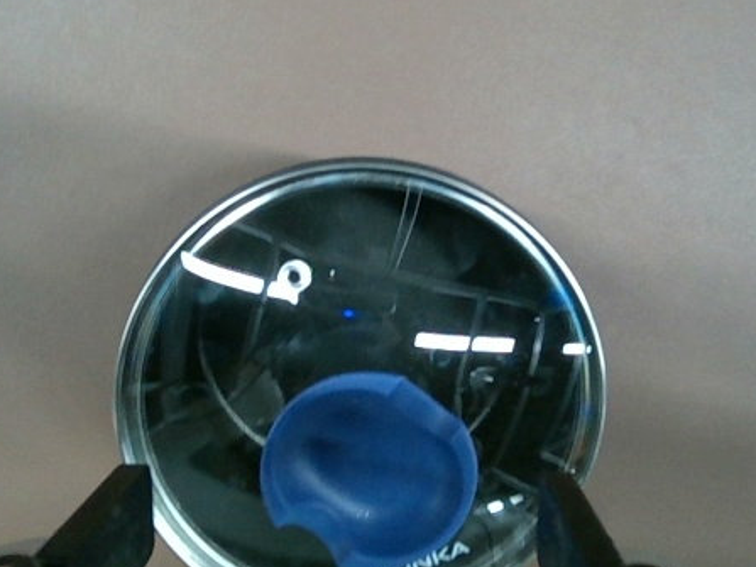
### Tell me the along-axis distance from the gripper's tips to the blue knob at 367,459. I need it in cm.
Approximately 2.2 cm.

